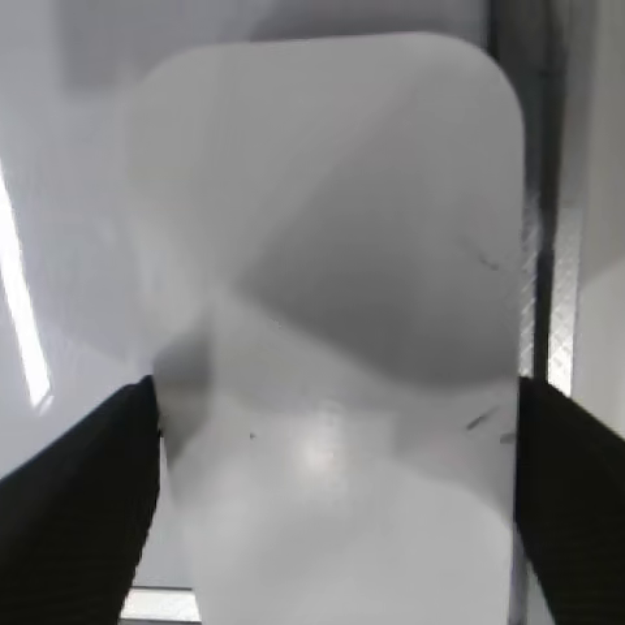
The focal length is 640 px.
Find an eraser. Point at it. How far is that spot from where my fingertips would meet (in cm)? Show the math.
Where the fingertips would meet: at (330, 422), depth ≈ 12.1 cm
Eraser: at (333, 194), depth ≈ 10.6 cm
Forward = object depth - fingertip depth = 10.6 - 12.1 = -1.5 cm
Right of the fingertips ≈ 0.1 cm
Down from the fingertips ≈ -4.1 cm
Total distance = √(forward² + right² + down²) = √((-1.5)² + 0.1² + (-4.1)²) = 4.4 cm
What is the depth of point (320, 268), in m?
0.109
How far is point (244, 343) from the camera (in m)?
0.113
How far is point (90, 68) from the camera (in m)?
0.134
